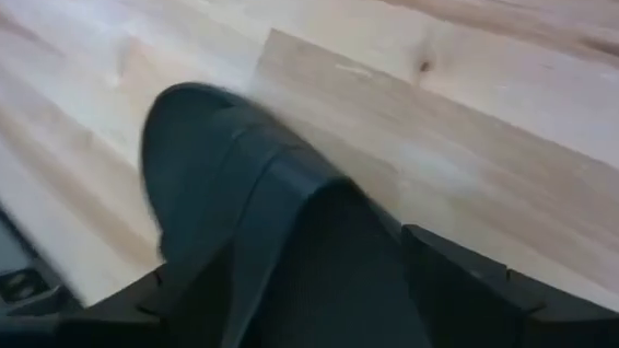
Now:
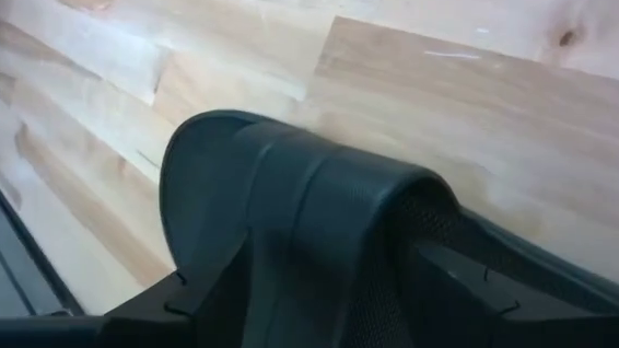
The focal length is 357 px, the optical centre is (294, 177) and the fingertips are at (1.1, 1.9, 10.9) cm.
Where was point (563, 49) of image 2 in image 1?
[422, 74]
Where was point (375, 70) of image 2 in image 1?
[298, 74]
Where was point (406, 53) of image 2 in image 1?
[321, 63]
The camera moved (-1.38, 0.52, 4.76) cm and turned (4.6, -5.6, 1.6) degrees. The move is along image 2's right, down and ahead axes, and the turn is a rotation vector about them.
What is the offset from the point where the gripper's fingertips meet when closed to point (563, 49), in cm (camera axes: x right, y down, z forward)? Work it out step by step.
Same point in image 1: (422, 74)
Lens distortion: small
With the camera's turn undone = (422, 74) rotated by (-4.6, 5.6, -1.6) degrees = (457, 97)
Parallax in x = 457 - 563 = -106 px
Pixels from centre = 457 - 294 = 163 px
Depth = (focal length · move right - pixels from centre · move ahead) / parallax = (357 · (-1.38) - 163 · 4.76) / (-106) = (-492.66 - 775.88) / (-106) = -1268.54 / (-106) = 12.0 cm
Right of the camera ≈ 9.2 cm
Down from the camera ≈ -4.4 cm
From the fingertips = (right, down, depth) - fingertips = (9.2, -4.4, 12.0) - (1.1, 1.9, 10.9) = (8.1, -6.3, 1.1) cm
Would the fingertips close on that exact spot? no
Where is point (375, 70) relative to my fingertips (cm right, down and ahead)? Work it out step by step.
Same point in image 1: (298, 74)
Lens distortion: small
With the camera's turn undone = (298, 74) rotated by (-4.6, 5.6, -1.6) degrees = (330, 103)
Parallax in x = 330 - 375 = -45 px
Pixels from centre = 330 - 294 = 36 px
Depth = (focal length · move right - pixels from centre · move ahead) / parallax = (357 · (-1.38) - 36 · 4.76) / (-45) = (-492.66 - 171.36) / (-45) = -664.02 / (-45) = 14.8 cm
Right of the camera = (x - centre x) · depth / focal length = (375 - 294) · 14.8 / 357 = 3.4 cm
Down from the camera = (y - centre y) · depth / focal length = (70 - 177) · 14.8 / 357 = -4.4 cm
From the fingertips = (right, down, depth) - fingertips = (3.4, -4.4, 14.8) - (1.1, 1.9, 10.9) = (2.3, -6.3, 3.9) cm
Would the fingertips close on that exact spot? no
